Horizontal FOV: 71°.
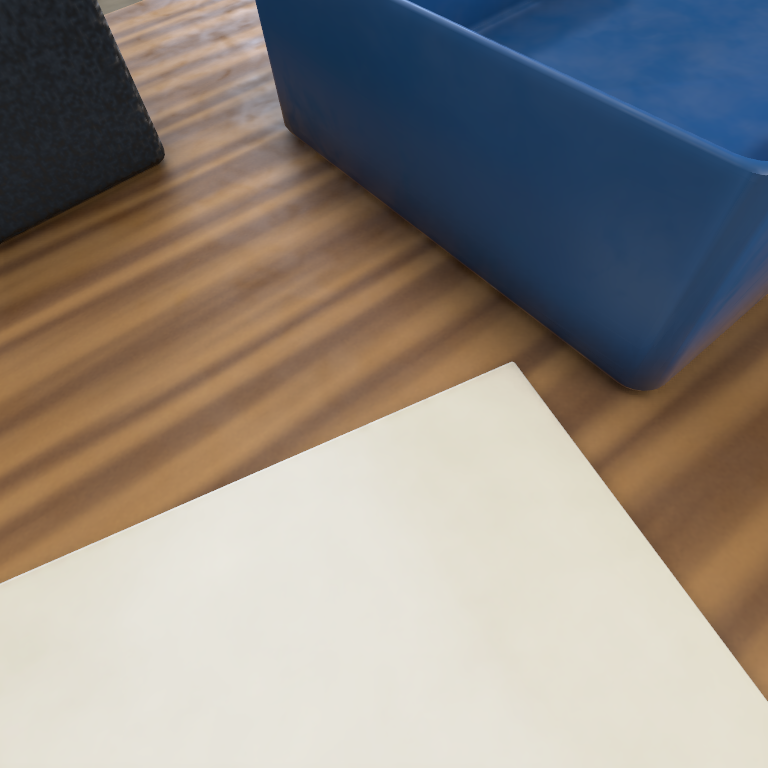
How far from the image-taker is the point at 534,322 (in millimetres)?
303

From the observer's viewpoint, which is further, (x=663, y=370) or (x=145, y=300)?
(x=145, y=300)

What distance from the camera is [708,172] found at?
176 mm

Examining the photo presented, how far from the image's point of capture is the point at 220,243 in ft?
1.172

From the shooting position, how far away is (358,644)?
0.216m

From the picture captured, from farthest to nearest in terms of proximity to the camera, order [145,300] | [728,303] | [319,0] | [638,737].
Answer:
1. [145,300]
2. [319,0]
3. [728,303]
4. [638,737]

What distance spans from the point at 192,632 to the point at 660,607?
190 millimetres

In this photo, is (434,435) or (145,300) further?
(145,300)

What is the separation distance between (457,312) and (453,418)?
7.2 cm

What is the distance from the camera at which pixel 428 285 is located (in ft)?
1.062

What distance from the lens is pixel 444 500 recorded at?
0.806ft

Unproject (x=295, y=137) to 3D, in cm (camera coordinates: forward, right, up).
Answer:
(41.8, -6.9, 19.1)

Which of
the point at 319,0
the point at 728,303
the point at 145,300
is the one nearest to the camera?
the point at 728,303

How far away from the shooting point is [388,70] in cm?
27.8

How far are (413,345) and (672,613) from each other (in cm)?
17.2

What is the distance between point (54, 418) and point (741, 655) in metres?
0.337

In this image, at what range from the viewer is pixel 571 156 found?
21.6 cm

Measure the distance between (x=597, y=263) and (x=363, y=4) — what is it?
0.171 meters

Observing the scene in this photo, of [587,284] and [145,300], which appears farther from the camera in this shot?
[145,300]

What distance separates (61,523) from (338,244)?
22.0 centimetres

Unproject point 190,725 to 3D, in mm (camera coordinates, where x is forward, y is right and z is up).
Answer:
(204, -73, -129)

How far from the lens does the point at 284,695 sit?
0.208 metres

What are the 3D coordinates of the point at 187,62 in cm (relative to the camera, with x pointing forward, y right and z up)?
(49.5, -18.0, 29.5)
